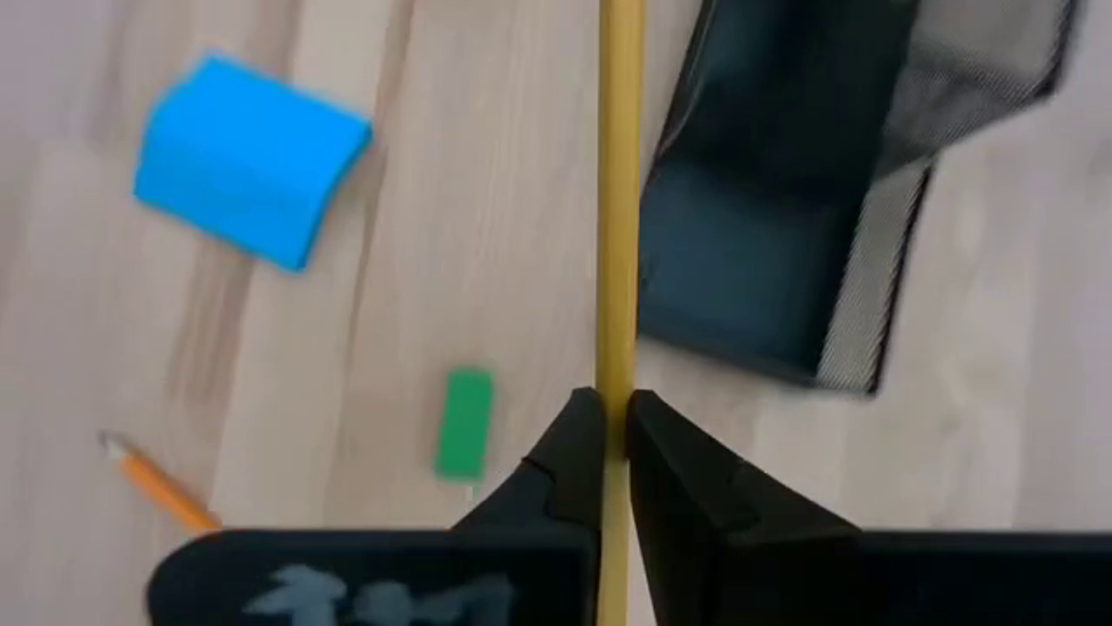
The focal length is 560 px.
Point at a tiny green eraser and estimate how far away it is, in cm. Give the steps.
Pixel: (469, 397)
Endpoints: (458, 478), (471, 368)
Size in pixels = √((471 − 458)² + (478 − 368)²) = 111 px
Actual size ≈ 4.8 cm
Depth = focal length × actual size / size in pixels = 560 × 4.8 / 111 = 24.2 cm
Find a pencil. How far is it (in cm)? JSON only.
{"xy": [141, 470], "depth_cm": 23.2}
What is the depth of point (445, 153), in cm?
25.8
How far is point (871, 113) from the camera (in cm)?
23.7
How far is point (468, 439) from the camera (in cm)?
24.4
